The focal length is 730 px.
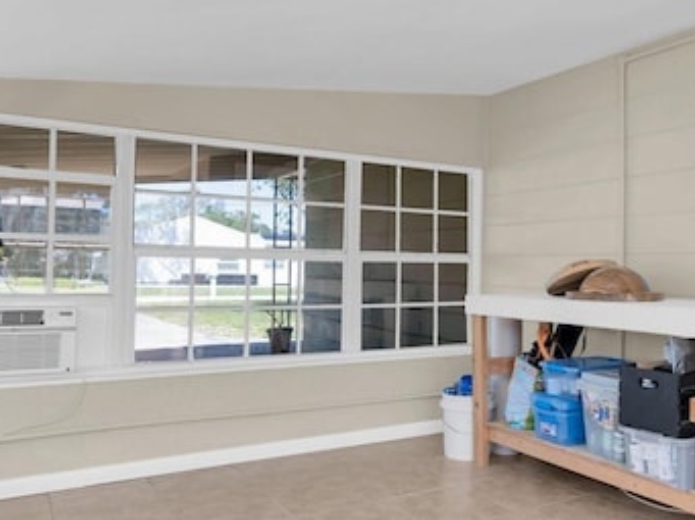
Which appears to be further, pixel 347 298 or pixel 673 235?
pixel 347 298

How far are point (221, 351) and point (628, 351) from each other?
8.02 feet

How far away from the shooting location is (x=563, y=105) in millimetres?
4547

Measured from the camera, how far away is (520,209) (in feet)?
16.2

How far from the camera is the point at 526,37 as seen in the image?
3.77 m

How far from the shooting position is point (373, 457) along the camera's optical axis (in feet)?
14.7

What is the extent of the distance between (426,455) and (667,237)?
1.96 metres

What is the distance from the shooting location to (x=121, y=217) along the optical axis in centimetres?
430

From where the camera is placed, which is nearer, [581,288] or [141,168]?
[581,288]

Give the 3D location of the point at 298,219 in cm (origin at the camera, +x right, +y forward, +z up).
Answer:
(-30, 483, 27)

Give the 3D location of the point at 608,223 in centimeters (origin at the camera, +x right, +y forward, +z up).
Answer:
(156, 418, 22)

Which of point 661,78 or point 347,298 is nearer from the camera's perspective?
point 661,78

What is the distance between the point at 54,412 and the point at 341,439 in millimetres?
1691

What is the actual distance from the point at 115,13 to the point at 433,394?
3182 millimetres

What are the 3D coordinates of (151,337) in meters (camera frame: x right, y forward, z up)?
(-1.11, 4.40, -0.45)

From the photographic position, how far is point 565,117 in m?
4.53

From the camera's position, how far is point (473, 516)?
11.1 feet

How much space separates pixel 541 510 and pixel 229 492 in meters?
1.61

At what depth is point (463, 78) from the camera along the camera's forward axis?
465 cm

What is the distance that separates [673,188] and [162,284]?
296cm

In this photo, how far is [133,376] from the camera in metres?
4.24
